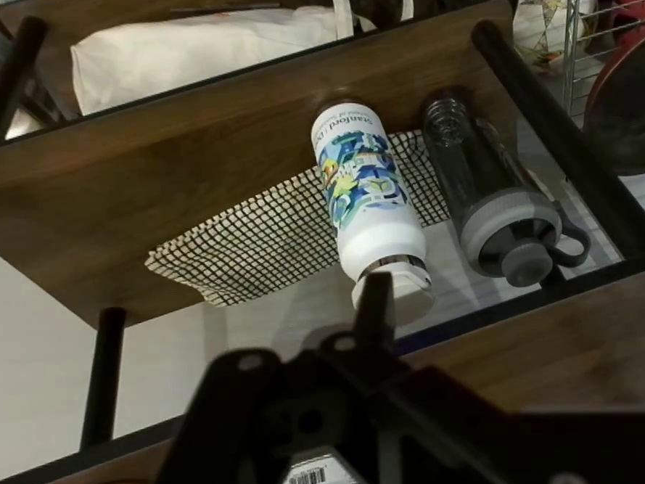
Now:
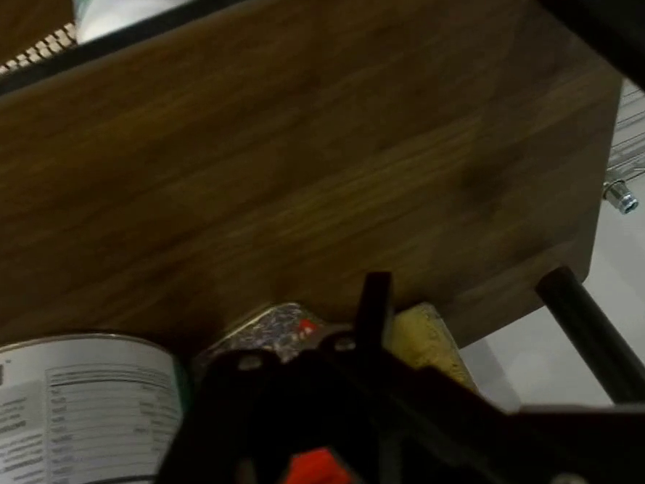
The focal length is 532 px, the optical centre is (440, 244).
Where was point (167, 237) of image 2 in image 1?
hidden
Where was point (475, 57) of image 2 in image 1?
[612, 324]
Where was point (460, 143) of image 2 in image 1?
[591, 358]
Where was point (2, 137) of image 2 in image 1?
hidden
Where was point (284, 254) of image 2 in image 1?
hidden
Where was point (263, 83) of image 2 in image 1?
[499, 345]
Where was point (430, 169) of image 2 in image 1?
[569, 370]
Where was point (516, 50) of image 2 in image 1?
[636, 318]
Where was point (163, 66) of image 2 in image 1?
[458, 345]
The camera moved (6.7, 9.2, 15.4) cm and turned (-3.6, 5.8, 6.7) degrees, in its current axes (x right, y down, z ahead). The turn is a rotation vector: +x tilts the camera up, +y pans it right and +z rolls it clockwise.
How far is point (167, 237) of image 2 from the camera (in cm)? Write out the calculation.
In image 1: hidden, so can't triangulate
Estimated depth ≈ 20.5 cm
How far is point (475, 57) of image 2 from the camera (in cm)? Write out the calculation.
In image 1: (612, 324)
Lens distortion: small
Without the rotation = (612, 324) rotated by (3.6, -5.8, -6.7) degrees = (559, 272)
Shift in y = 272 − 57 = 215 px
Pixels from centre = 272 − 244 = 28 px
Depth = (focal length × move down − pixels from centre × move ahead) / shift = (532 × 9.2 − 28 × 15.4) / 215 = (4894.4 − 431.2) / 215 = 4463.2 / 215 = 20.8 cm
